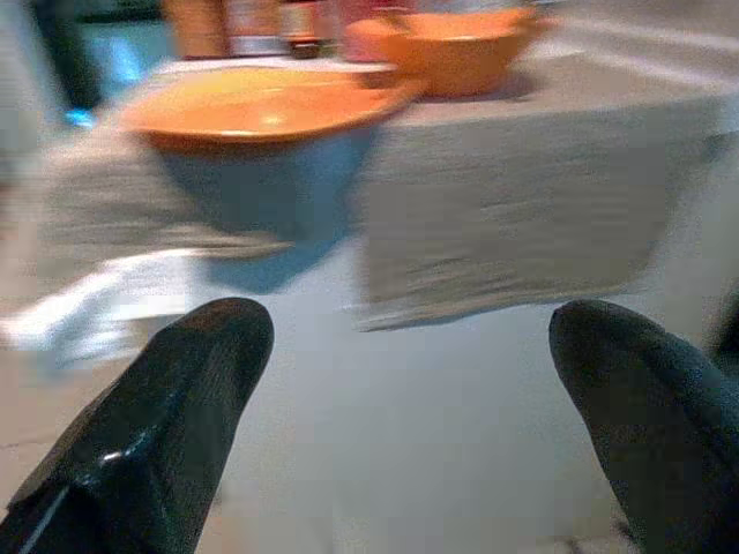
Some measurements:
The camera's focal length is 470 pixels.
pixel (x=611, y=72) range from camera	455 millimeters
range to pixel (x=579, y=111)	357 millimeters
closer one (pixel (x=423, y=128), pixel (x=193, y=334))	pixel (x=193, y=334)
depth reading for pixel (x=374, y=201)	361 millimeters
lens-to-pixel (x=449, y=180) distance	361 millimeters
point-to-point distance pixel (x=193, y=334)–pixel (x=374, y=201)	294 millimeters
lens-to-pixel (x=136, y=308) distance	338 millimeters
